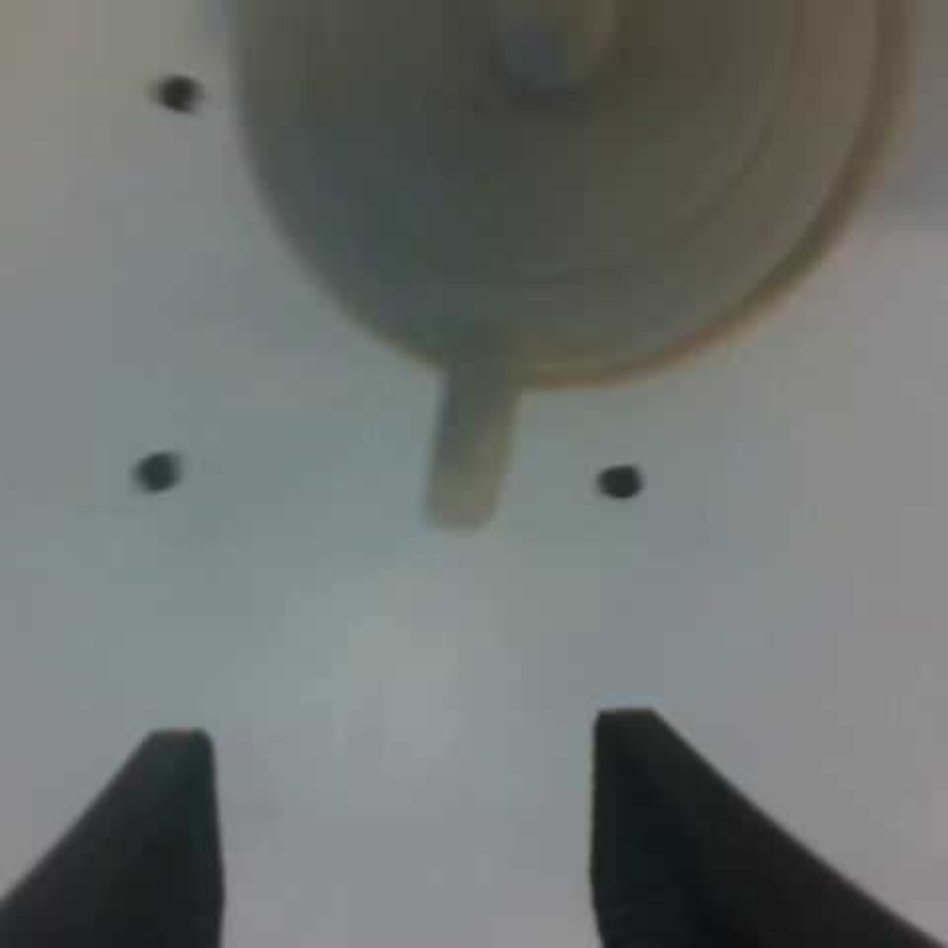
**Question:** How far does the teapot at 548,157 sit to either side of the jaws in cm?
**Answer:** right by 3.2 cm

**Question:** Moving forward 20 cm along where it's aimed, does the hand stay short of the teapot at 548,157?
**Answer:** no

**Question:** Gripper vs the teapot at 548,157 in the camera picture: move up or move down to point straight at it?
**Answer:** up

